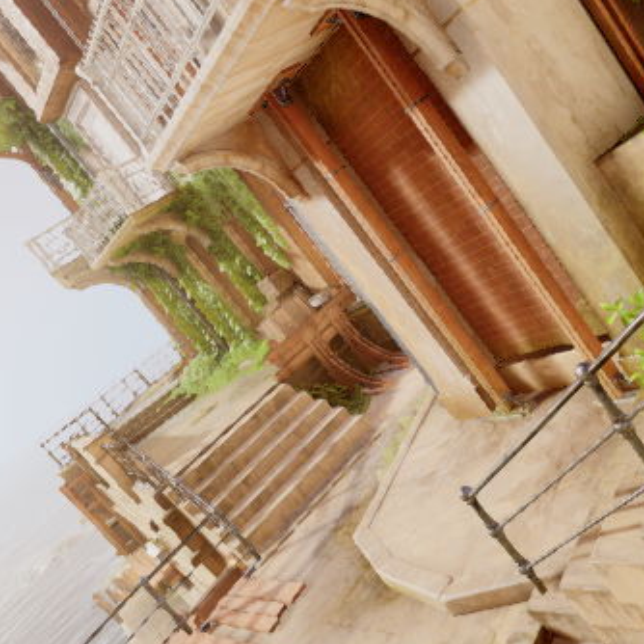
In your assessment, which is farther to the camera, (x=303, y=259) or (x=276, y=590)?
(x=303, y=259)

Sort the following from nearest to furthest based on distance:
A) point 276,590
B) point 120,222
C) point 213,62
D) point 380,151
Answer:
point 213,62 < point 380,151 < point 276,590 < point 120,222

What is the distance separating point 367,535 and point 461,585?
1.96 meters

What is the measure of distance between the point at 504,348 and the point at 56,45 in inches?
533

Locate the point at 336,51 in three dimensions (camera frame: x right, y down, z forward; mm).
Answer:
(169, -2674, 5924)

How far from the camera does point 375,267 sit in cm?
698

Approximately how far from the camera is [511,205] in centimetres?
559

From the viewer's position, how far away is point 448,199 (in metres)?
6.10

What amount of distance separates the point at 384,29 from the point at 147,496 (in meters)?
9.13

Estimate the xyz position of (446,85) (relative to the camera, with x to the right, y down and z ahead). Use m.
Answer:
(1.03, -1.94, 4.83)

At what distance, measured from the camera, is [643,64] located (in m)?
4.59

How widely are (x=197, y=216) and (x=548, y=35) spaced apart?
39.5ft

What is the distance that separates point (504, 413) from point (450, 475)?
0.92m

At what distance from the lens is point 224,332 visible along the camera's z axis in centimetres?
1814

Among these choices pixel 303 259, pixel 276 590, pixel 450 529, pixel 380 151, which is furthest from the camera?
pixel 303 259

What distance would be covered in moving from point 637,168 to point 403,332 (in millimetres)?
3587

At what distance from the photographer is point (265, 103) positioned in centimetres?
641

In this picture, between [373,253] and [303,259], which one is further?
[303,259]

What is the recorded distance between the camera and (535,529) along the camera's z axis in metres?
4.95

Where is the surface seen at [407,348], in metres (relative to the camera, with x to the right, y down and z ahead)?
(1.10, 0.30, 7.54)

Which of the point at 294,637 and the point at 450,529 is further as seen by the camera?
the point at 294,637

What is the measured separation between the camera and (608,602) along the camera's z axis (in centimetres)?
373

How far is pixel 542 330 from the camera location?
6.33 meters
